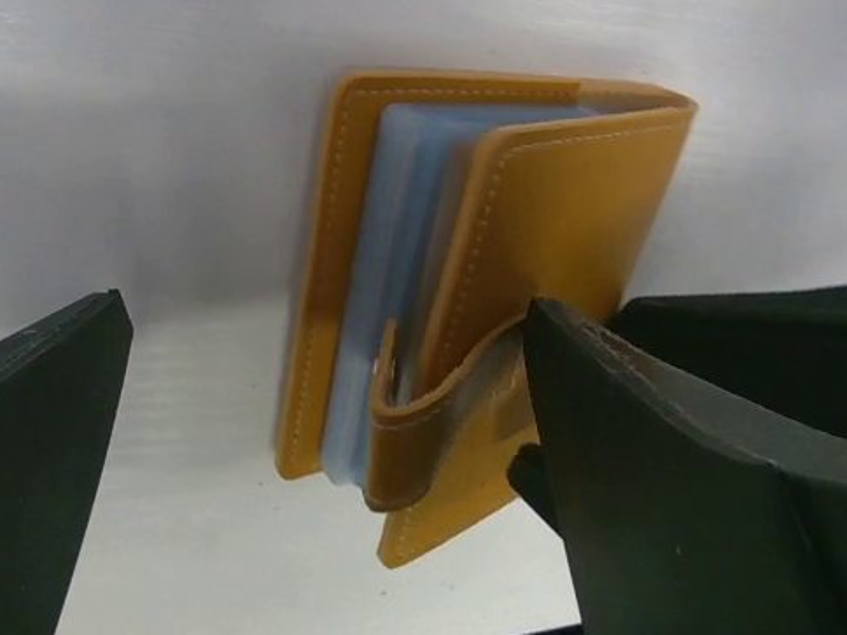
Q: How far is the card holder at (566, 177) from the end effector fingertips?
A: about 5.2 centimeters
